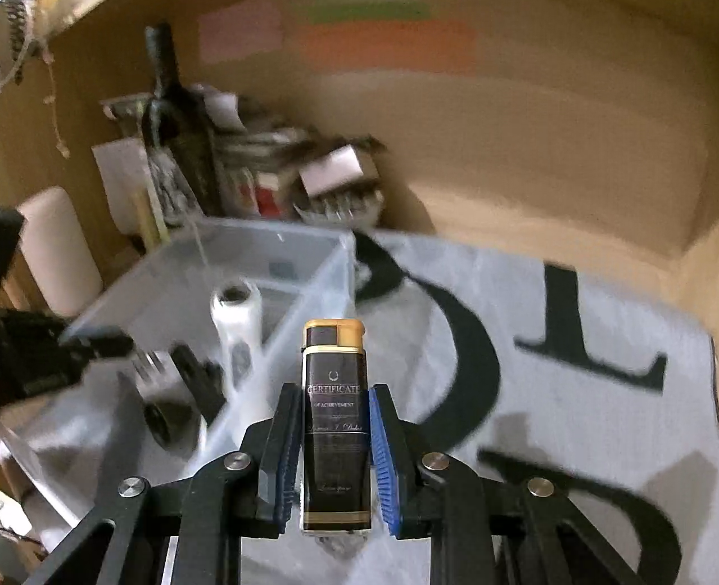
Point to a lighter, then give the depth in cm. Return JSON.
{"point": [335, 423], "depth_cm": 10.9}
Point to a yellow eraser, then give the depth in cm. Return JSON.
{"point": null, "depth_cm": null}
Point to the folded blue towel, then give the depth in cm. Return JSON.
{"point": null, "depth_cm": null}
